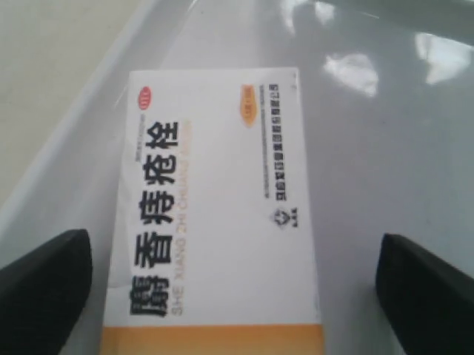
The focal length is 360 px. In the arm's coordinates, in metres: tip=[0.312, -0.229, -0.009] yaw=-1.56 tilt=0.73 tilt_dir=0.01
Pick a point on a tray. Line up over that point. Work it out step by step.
Tray: at (385, 148)
Where the gripper would land: (240, 261)
Offset right in the picture ≈ 0.056 m
Offset up in the picture ≈ 0.044 m
Picture right, in the arm's axes = (cos(yaw), sin(yaw)) = (cos(-1.56), sin(-1.56)) = (0.011, -1.000)
Picture up, in the arm's axes = (-sin(yaw), cos(yaw)) = (1.000, 0.011)
Move = offset right × picture right + offset up × picture up = 0.056 × (0.011, -1.000) + 0.044 × (1.000, 0.011) = (0.045, -0.056) m
Target = tip + move = (0.312, -0.229) + (0.045, -0.056) = (0.357, -0.285) m
Distance to move = √(0.045² + (-0.056)²) = 0.072 m
Lined up already (within 0.02 m)? 0.072 ≥ 0.02, so no
